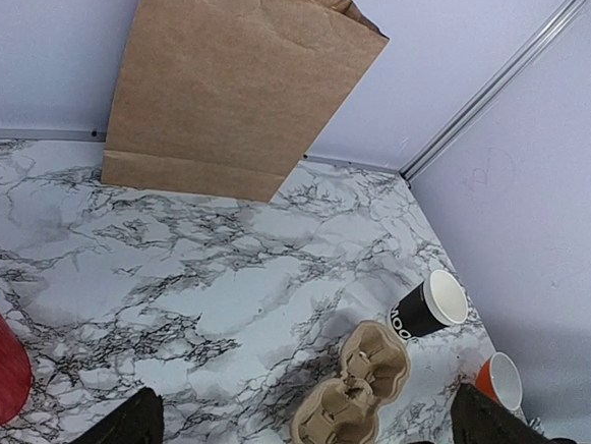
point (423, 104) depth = 0.69 m
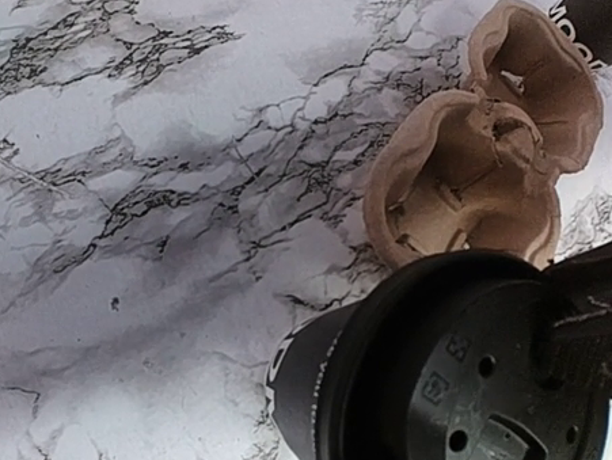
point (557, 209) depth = 0.22 m
